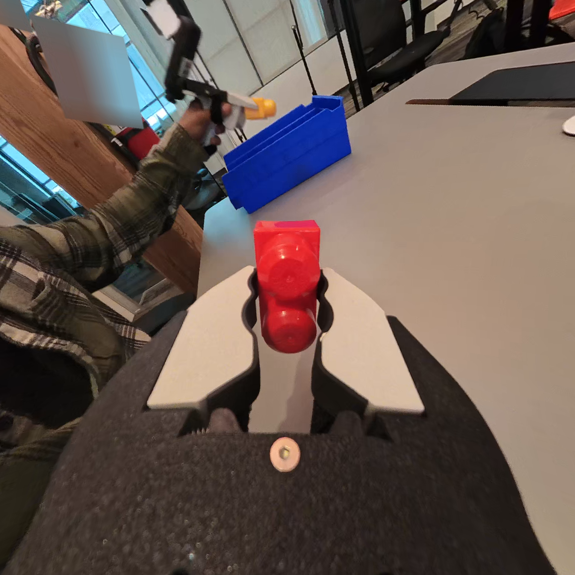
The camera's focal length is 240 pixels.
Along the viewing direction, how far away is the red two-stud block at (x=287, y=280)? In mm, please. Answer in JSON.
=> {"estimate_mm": 101}
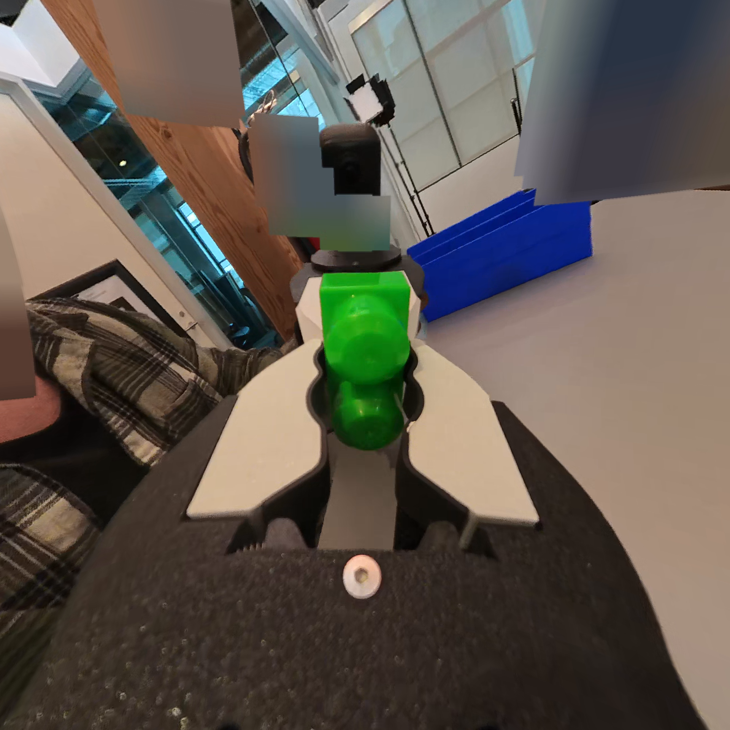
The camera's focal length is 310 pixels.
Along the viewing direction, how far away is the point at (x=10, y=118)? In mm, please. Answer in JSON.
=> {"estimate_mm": 1645}
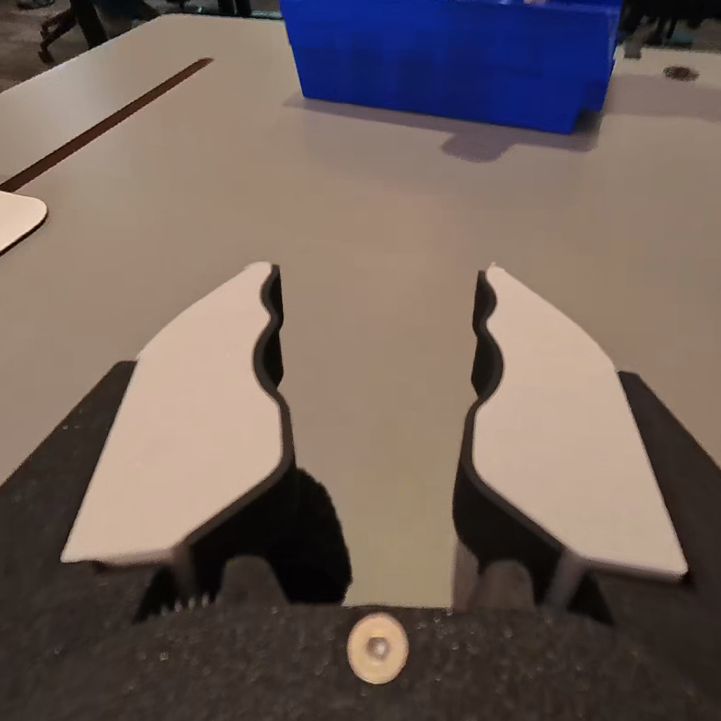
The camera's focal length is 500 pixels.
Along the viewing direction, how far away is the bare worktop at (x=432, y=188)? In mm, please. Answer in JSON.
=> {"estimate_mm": 366}
